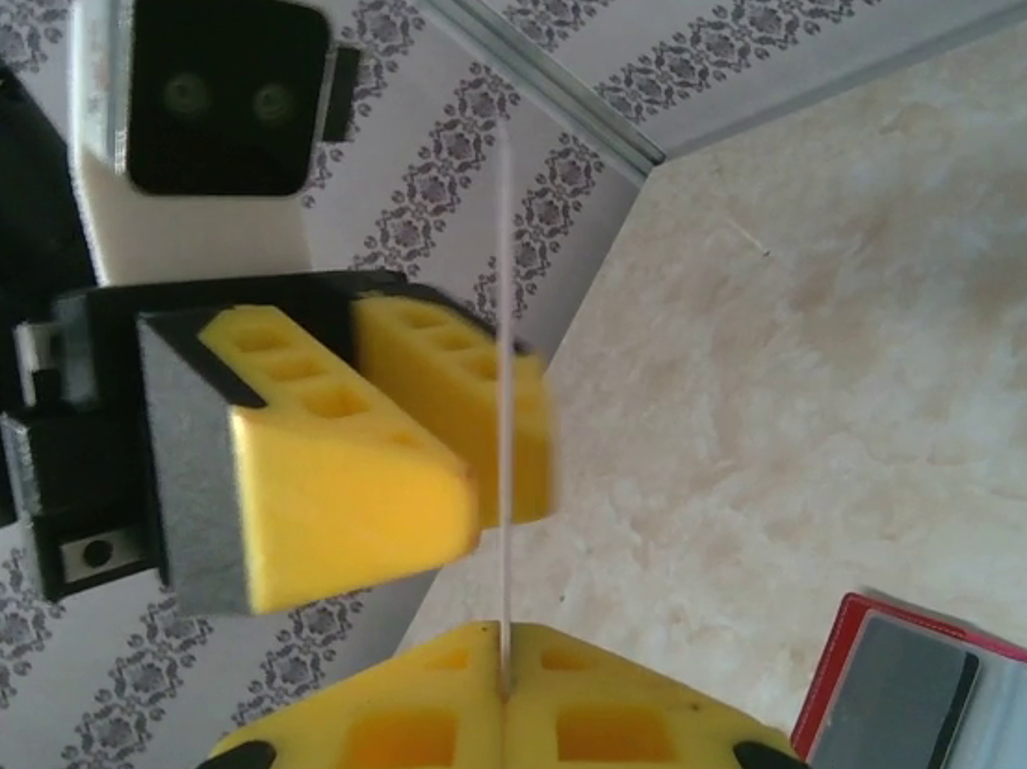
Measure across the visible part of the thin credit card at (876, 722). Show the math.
Physical size ≈ 5.3 cm
Opposite edges: (833, 705), (950, 752)
Apparent size = √((950 - 833)² + (752 - 705)²) = 126 px
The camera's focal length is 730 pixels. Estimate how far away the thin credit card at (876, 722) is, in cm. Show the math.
Distance from the camera = focal length · physical size / apparent size = 730 · 5.3 / 126 = 30.7 cm
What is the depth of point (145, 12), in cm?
13.4
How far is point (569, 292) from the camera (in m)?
0.891
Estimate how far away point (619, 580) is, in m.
0.523
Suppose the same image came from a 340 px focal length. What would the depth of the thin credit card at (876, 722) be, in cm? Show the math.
Distance from the camera = focal length · physical size / apparent size = 340 · 5.3 / 126 = 14.3 cm
